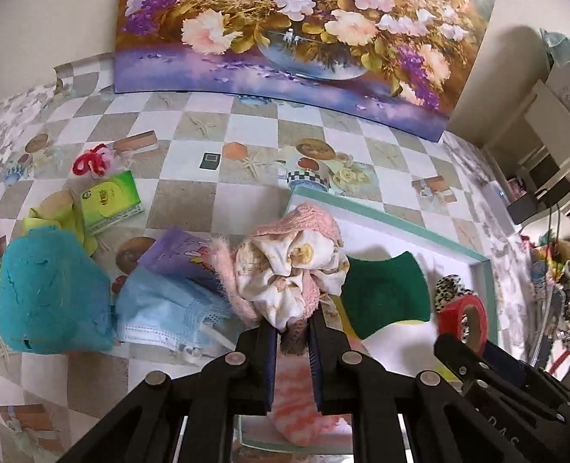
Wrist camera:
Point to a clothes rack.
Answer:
The camera can't see the clothes rack from here.
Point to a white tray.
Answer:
(374, 218)
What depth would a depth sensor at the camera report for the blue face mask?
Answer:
0.171 metres.
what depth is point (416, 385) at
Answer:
0.058 metres.
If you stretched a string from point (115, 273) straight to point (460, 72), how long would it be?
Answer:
0.580 metres.
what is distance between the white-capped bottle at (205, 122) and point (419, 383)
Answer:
I can't spot any white-capped bottle.
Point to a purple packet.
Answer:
(181, 249)
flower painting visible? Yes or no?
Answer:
Yes.
